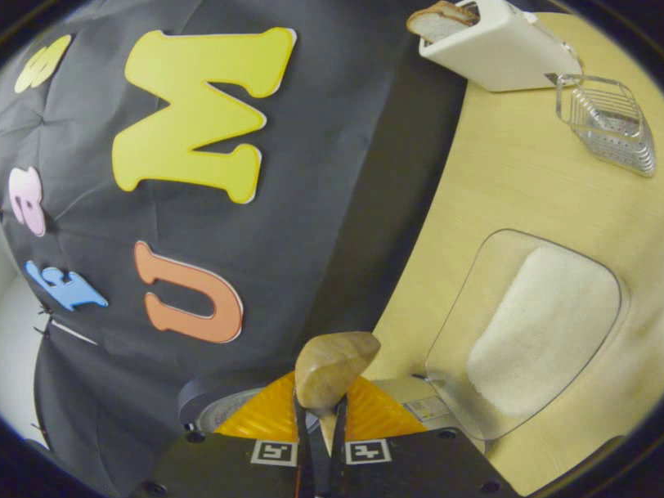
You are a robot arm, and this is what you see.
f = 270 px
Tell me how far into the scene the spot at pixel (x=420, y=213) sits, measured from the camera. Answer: Around 553 millimetres.
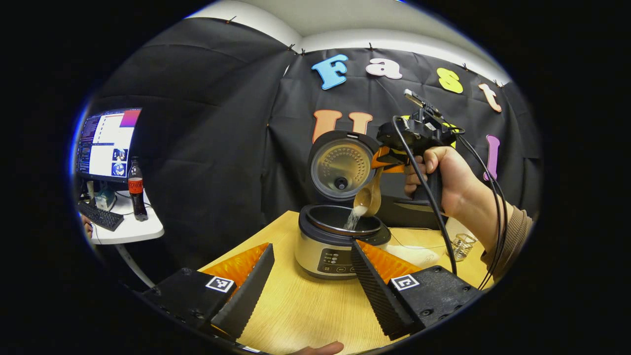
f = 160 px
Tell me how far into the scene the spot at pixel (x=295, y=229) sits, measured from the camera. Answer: Around 545 millimetres.
